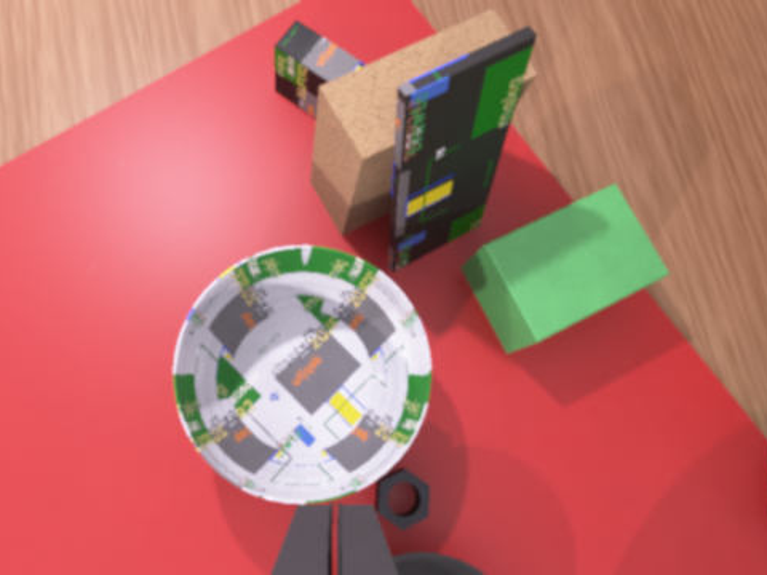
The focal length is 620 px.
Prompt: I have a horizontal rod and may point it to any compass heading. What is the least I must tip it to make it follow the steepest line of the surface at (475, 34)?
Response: 0°.

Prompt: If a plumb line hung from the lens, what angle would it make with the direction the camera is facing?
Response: 16°.

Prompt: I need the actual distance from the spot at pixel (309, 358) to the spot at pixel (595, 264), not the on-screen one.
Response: 15.6 cm.

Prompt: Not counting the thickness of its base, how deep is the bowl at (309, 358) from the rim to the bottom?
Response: 5.3 cm.

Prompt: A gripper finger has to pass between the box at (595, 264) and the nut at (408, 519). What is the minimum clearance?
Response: 8.5 cm.

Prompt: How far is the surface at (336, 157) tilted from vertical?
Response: 0°.

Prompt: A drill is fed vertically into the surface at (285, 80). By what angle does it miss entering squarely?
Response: 90°.

